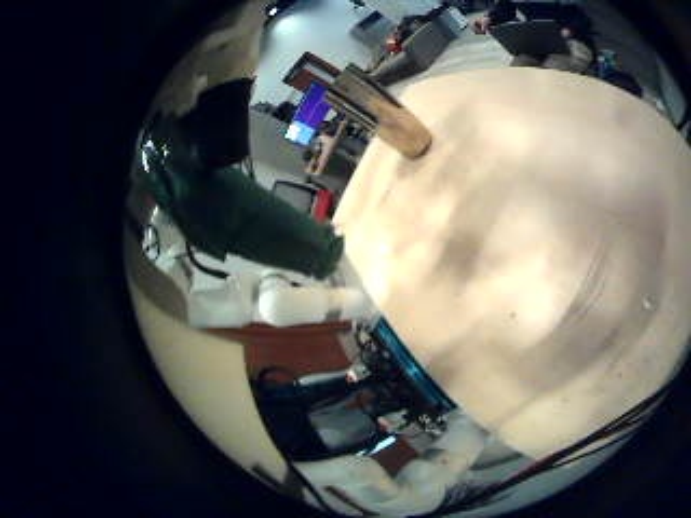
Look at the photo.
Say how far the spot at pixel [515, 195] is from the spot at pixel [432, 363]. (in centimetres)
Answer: About 35.4 centimetres.
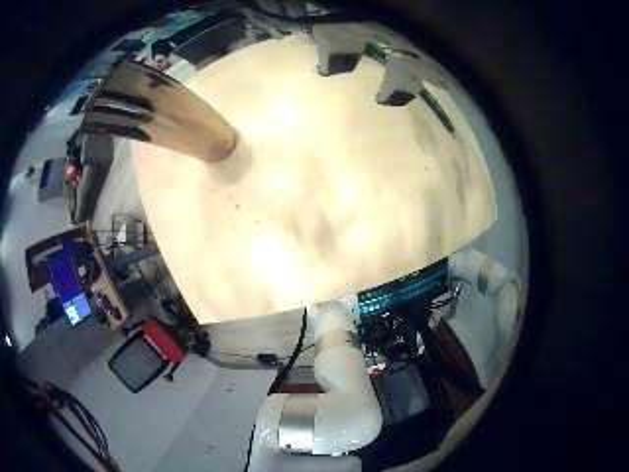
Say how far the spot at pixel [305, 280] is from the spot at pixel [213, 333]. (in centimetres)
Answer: About 153.4 centimetres.
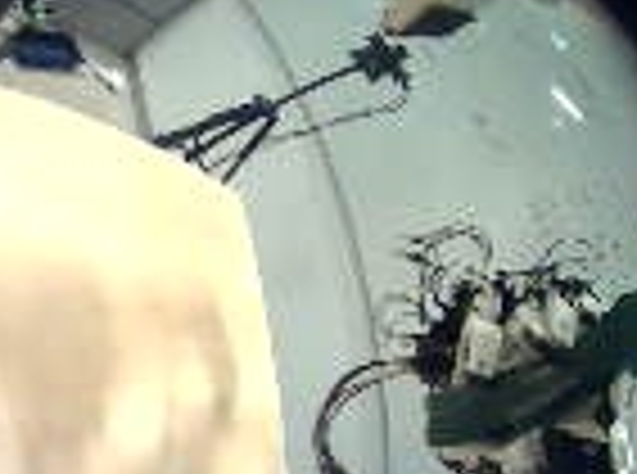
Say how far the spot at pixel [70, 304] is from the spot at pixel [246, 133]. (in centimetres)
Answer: About 123.6 centimetres.
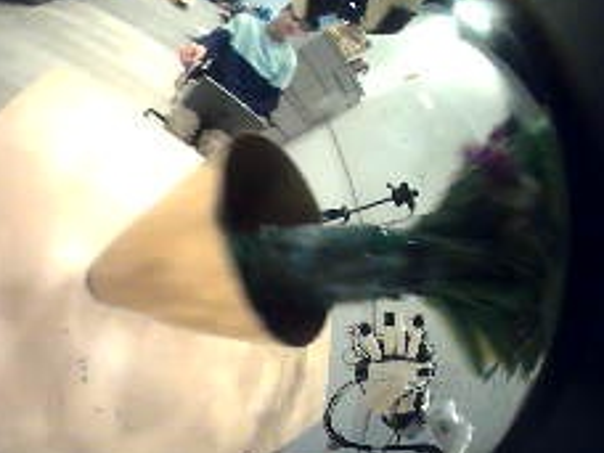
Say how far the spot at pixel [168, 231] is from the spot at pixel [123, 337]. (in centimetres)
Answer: About 25.5 centimetres.
